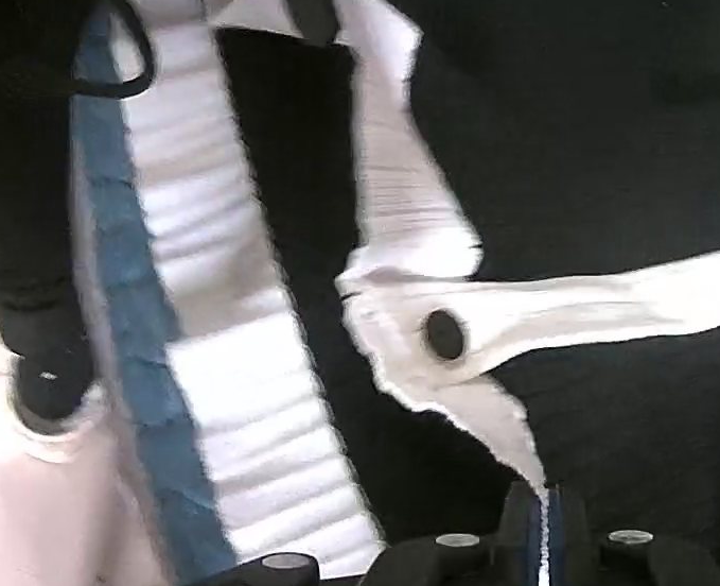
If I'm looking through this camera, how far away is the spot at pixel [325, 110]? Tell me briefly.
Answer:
The camera sees the spot at pixel [325, 110] at a depth of 0.242 metres.
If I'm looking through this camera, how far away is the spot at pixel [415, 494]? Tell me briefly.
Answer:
The camera sees the spot at pixel [415, 494] at a depth of 0.192 metres.
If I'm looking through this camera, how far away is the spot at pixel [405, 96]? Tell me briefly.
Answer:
The camera sees the spot at pixel [405, 96] at a depth of 0.247 metres.
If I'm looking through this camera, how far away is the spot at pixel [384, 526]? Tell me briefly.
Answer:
The camera sees the spot at pixel [384, 526] at a depth of 0.189 metres.
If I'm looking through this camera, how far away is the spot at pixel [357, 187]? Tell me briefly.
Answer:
The camera sees the spot at pixel [357, 187] at a depth of 0.233 metres.
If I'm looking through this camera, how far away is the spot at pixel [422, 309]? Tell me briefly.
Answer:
The camera sees the spot at pixel [422, 309] at a depth of 0.214 metres.
